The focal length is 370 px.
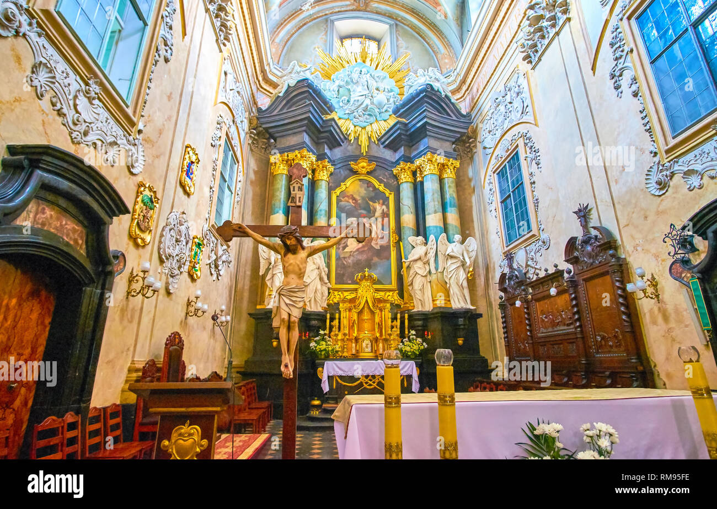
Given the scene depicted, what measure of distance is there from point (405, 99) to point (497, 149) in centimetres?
342

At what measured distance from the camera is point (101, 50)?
4047mm

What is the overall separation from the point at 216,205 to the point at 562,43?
284 inches

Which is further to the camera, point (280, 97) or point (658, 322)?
point (280, 97)

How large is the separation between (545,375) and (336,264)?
5419 millimetres

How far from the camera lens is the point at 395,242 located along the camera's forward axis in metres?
10.2

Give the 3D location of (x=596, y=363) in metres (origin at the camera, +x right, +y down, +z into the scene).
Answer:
(3.44, 1.58, 5.39)

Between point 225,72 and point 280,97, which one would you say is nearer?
point 225,72

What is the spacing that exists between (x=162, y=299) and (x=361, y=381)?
376cm

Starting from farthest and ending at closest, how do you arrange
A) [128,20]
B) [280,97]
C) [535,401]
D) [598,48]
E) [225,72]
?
[280,97], [225,72], [598,48], [128,20], [535,401]

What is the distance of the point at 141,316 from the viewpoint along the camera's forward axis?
15.1ft

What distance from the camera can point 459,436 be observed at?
7.59 ft

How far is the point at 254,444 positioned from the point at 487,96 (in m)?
9.75

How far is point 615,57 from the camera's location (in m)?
5.52

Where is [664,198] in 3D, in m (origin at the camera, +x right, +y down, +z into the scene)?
(3.77, -0.69, 4.59)

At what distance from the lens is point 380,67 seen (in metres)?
12.1

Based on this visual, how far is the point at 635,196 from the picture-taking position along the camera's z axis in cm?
503

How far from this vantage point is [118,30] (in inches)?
173

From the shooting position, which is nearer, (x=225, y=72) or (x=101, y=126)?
(x=101, y=126)

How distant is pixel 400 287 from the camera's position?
9945 mm

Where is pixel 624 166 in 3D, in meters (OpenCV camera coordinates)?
(3.74, -1.23, 5.24)

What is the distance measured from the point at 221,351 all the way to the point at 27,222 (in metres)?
5.17

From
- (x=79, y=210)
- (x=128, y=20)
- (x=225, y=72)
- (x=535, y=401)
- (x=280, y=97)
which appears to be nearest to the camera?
(x=535, y=401)
